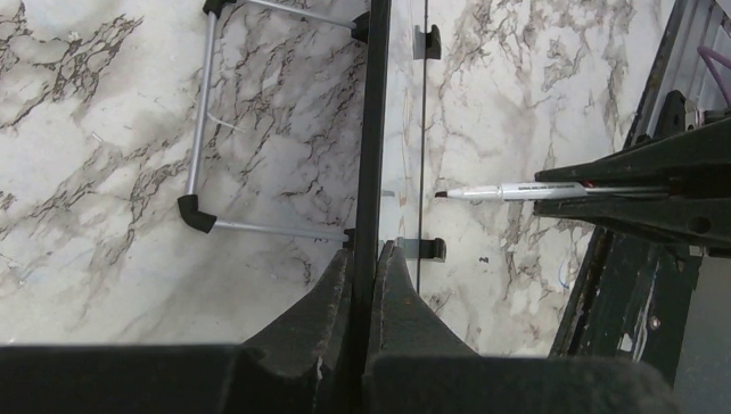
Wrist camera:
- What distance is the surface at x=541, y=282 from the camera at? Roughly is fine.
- 40 cm.
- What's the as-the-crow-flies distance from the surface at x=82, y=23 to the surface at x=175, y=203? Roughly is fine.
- 11 cm.
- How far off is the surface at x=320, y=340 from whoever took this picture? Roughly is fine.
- 8 cm.
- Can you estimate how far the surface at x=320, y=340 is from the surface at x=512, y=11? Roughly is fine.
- 45 cm.
